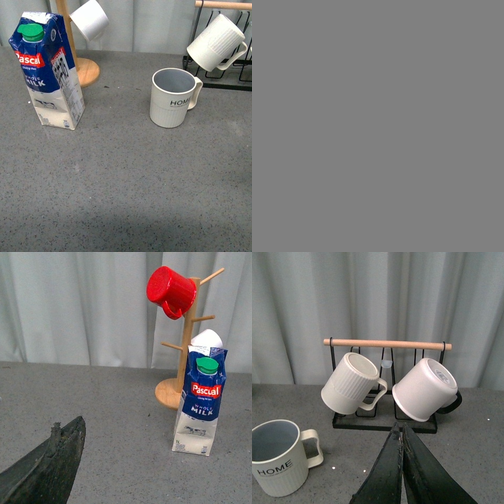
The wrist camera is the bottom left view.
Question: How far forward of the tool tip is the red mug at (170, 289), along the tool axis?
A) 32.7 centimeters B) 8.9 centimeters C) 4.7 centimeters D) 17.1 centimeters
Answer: A)

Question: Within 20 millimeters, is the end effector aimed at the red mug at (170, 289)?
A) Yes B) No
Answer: B)

